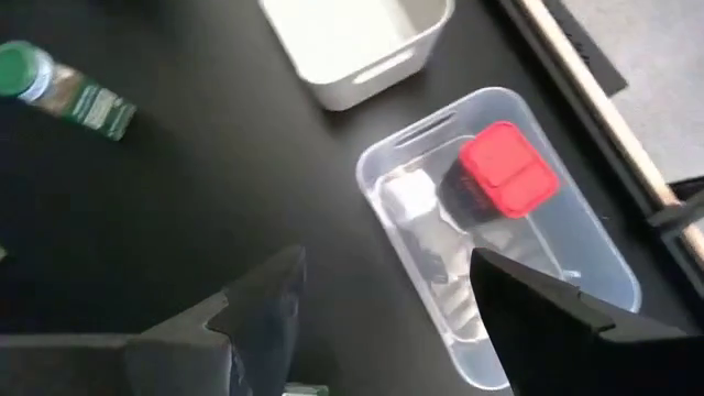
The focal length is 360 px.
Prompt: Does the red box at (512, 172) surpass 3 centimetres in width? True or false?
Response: True.

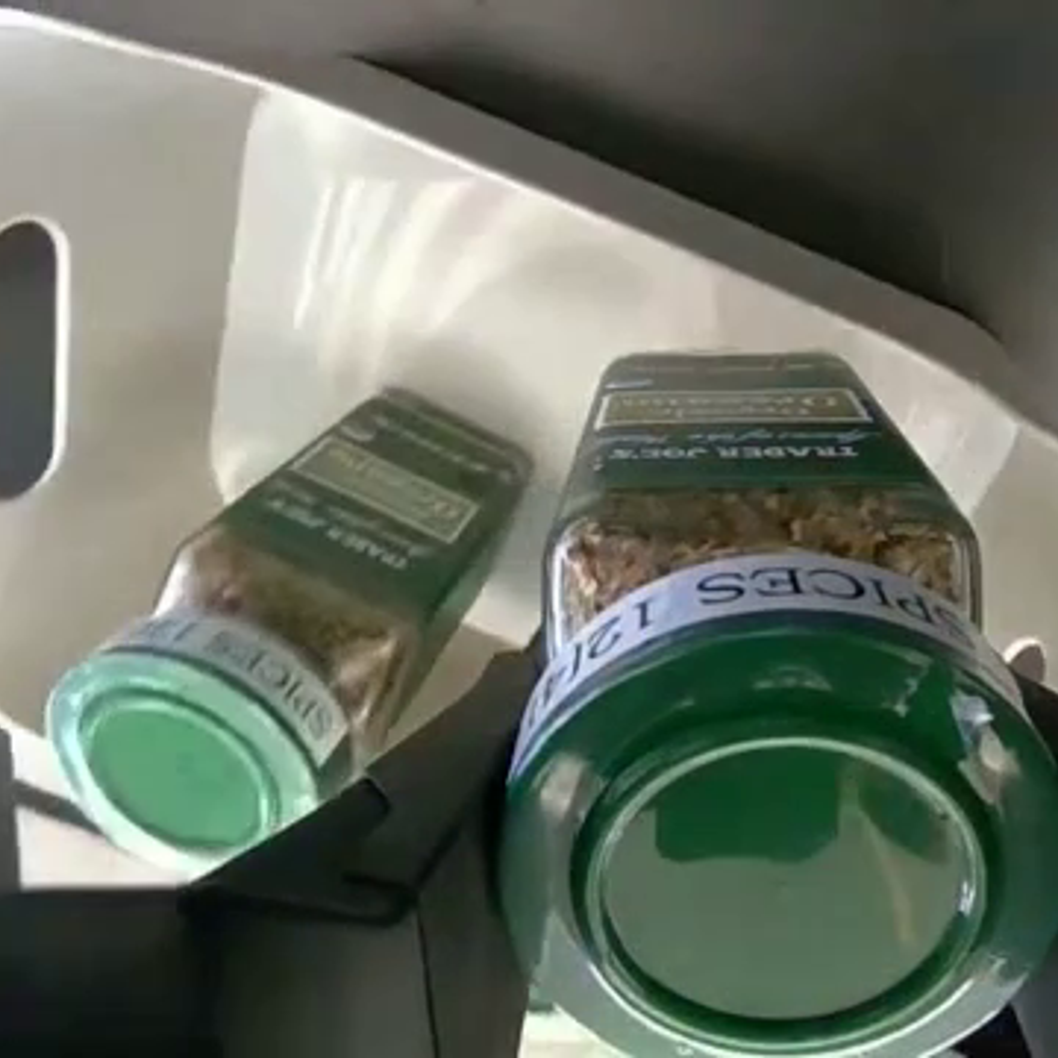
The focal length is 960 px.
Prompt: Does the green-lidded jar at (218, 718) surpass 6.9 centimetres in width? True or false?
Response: False.

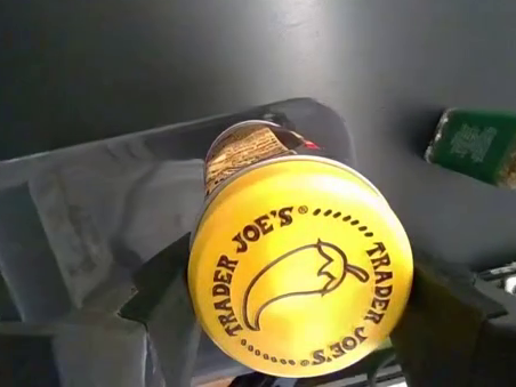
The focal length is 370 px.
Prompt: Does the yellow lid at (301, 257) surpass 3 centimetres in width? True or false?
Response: True.

